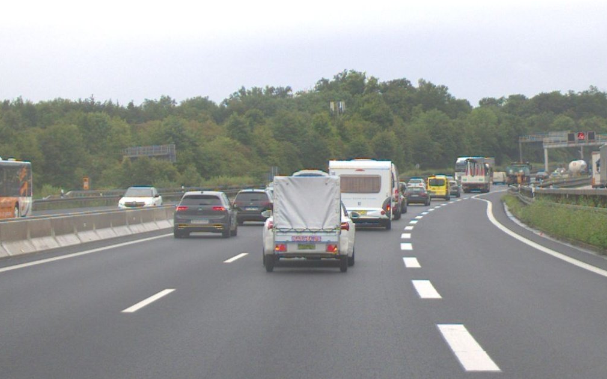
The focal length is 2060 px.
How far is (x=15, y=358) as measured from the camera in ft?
61.0

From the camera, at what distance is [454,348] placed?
65.4ft

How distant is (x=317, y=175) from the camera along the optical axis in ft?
123

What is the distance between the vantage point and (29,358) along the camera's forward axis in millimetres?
18679

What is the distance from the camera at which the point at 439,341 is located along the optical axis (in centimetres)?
2074

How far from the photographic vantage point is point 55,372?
17.3 m

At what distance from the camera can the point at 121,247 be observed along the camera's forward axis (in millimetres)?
52445

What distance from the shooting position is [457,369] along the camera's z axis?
17.8 metres
